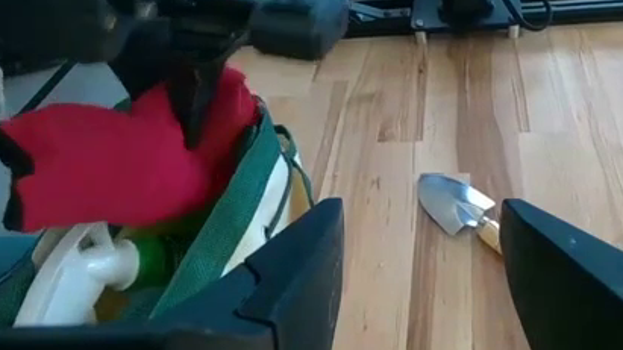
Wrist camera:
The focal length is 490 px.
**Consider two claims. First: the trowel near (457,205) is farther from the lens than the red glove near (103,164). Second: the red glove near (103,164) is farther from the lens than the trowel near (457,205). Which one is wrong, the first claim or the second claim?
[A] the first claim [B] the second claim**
[B] the second claim

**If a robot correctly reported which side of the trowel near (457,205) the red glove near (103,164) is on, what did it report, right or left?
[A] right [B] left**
[B] left

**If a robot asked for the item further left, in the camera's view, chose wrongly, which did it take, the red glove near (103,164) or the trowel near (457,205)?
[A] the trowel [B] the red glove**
[A] the trowel

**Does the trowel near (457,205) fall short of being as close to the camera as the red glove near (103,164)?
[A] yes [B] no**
[A] yes

